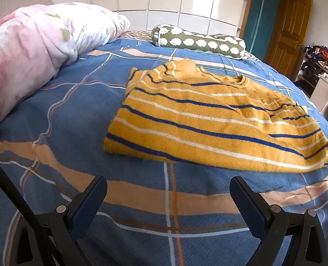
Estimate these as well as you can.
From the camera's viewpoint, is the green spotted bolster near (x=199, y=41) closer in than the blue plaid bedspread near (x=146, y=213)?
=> No.
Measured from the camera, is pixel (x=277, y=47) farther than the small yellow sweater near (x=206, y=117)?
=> Yes.
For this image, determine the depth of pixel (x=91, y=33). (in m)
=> 0.375 metres.
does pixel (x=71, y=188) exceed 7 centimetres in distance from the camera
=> Yes.
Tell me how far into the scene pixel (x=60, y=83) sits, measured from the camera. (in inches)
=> 10.6 inches.
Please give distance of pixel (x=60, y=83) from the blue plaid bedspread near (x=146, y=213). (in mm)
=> 332 millimetres.
